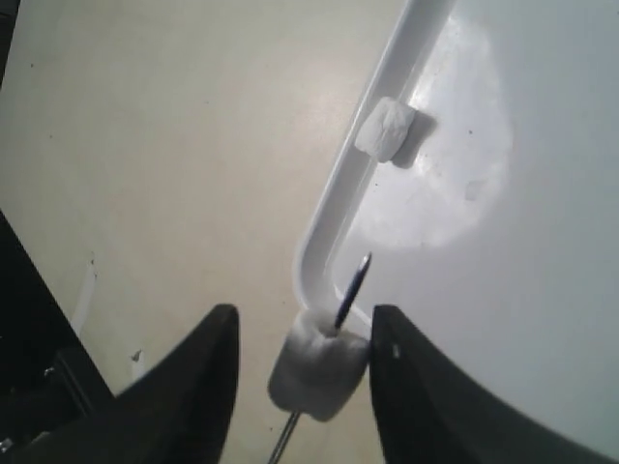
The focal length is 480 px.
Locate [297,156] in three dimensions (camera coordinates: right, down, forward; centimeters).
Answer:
(-0.6, -3.0, 26.2)

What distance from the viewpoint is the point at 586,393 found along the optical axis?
16.0 centimetres

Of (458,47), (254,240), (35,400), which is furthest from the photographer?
(35,400)

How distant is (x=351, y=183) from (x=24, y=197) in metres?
0.475

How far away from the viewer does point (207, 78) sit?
0.327m

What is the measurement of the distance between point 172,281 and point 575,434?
0.836ft

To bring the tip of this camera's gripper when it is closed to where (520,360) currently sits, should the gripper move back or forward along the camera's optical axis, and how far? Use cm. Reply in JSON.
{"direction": "forward", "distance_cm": 5.5}

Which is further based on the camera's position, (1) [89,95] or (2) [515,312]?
(1) [89,95]

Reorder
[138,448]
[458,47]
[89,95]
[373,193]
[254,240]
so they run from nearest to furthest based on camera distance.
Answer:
[138,448] → [458,47] → [373,193] → [254,240] → [89,95]

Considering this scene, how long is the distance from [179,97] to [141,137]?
0.057 m

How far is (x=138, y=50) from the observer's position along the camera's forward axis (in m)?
0.397

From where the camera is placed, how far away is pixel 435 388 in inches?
3.15

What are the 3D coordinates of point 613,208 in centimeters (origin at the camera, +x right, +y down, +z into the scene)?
(10.1, -0.1, 15.9)

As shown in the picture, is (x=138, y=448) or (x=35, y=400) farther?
(x=35, y=400)

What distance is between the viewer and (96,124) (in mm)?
441

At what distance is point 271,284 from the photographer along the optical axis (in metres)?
0.268

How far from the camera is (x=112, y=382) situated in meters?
0.372

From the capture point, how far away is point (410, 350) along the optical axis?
0.305 ft

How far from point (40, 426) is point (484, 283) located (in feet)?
1.077

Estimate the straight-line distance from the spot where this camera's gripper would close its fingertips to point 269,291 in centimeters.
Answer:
15.1

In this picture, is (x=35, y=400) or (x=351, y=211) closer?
(x=351, y=211)

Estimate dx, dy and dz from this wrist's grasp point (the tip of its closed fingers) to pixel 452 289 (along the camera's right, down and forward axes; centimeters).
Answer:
(5.9, 0.0, 7.5)

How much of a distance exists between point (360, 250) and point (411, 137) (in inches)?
2.27

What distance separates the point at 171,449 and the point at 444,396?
42mm

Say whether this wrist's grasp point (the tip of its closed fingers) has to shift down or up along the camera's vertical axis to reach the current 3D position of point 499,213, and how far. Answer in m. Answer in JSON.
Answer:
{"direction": "up", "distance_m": 0.031}

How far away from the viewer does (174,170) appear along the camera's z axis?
34.6 cm

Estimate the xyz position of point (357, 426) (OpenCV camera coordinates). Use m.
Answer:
(0.023, 0.100, 0.222)
